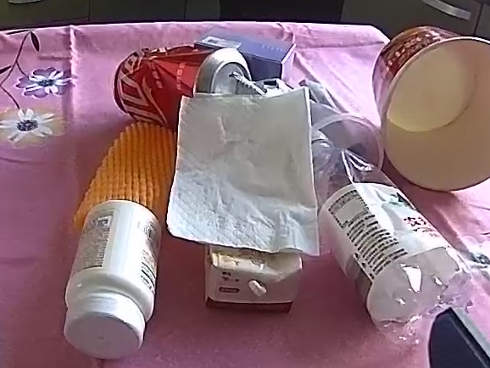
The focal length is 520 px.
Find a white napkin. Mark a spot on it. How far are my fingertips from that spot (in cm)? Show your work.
Where the fingertips would meet: at (209, 304), depth ≈ 13.1 cm
White napkin: at (246, 174), depth ≈ 33.8 cm
Ahead = object depth − fingertip depth = 33.8 − 13.1 = 20.7 cm
Right of the fingertips ≈ 2.4 cm
Down from the fingertips ≈ -3.1 cm
Straight-line distance = √(ahead² + right² + down²) = √(20.7² + 2.4² + (-3.1)²) = 21.1 cm
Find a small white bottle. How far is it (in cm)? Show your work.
Position in the image: (109, 292)
Edges: (70, 275), (155, 283)
Size in the image = √((155 − 70)² + (283 − 275)²) = 85 px
True size ≈ 4.4 cm
Distance = focal length × true size / size in the image = 520 × 4.4 / 85 = 26.9 cm
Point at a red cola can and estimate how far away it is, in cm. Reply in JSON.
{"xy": [152, 78], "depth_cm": 41.3}
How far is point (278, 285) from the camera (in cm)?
28.4
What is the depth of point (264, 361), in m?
0.270
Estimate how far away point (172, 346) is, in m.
0.274
